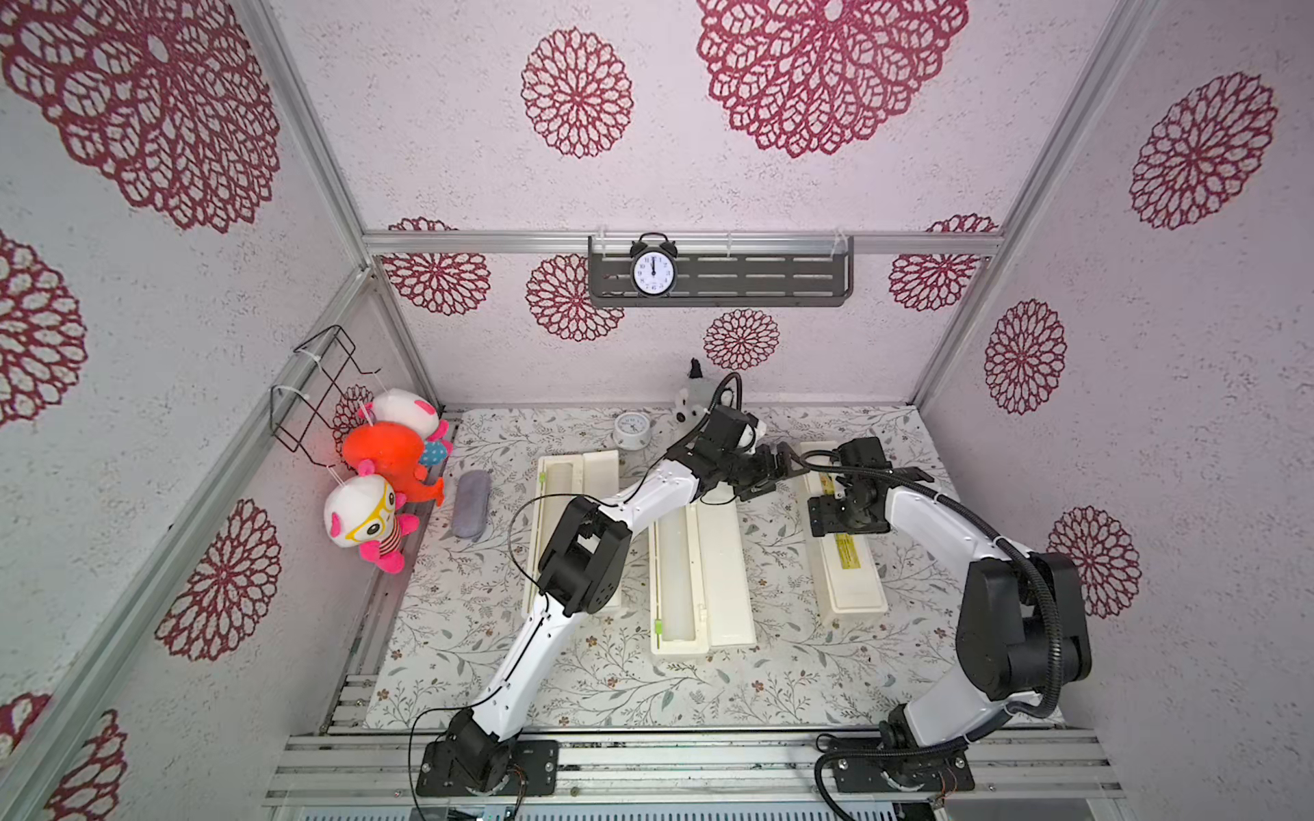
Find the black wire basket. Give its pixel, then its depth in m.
(305, 399), 0.765 m
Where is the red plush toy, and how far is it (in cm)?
(392, 449), 88.8 cm
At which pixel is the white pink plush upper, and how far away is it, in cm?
(393, 404), 95.9 cm
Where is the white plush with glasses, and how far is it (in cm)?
(360, 512), 81.3 cm
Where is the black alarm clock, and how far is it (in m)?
(654, 266), 0.915 m
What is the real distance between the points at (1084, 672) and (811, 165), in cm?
80.6
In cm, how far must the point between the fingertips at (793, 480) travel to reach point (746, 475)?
12.3
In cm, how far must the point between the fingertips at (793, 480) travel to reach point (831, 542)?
13.4
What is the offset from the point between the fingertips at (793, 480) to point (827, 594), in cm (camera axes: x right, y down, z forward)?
2.8, 18.6, -10.2
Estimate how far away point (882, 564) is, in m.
0.974
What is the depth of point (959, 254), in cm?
99.1
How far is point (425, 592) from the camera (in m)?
0.938
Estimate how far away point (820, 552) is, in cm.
88.7
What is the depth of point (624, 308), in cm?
108.4
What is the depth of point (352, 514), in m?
0.813
